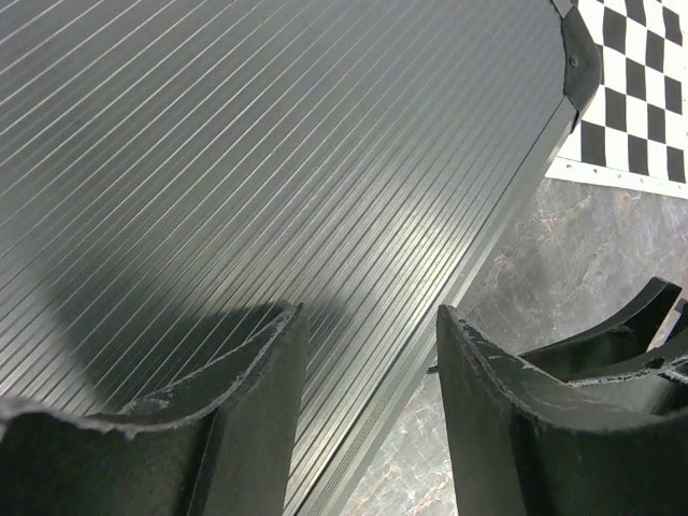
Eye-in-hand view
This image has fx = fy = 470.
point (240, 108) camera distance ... 15 cm
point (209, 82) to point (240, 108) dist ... 1 cm
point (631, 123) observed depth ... 42 cm
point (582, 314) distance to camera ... 38 cm
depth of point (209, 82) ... 15 cm
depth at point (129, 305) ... 13 cm
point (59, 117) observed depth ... 13 cm
